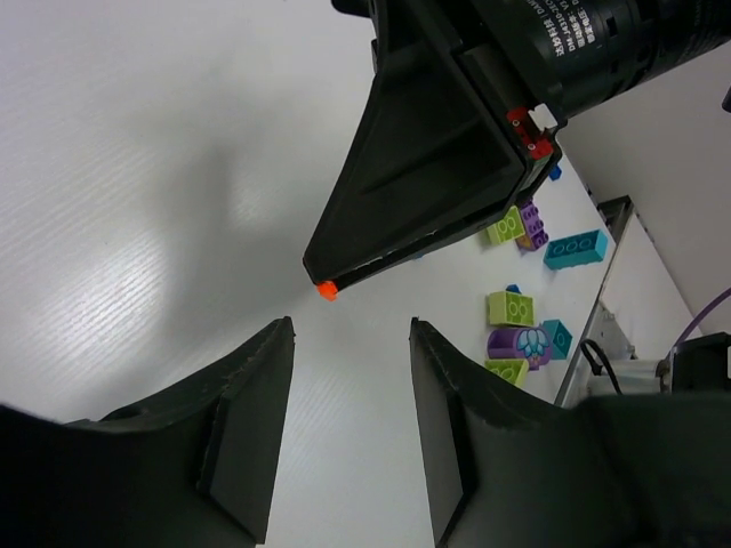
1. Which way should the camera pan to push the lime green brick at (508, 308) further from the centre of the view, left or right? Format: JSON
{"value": "left"}
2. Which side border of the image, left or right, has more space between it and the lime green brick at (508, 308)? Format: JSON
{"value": "left"}
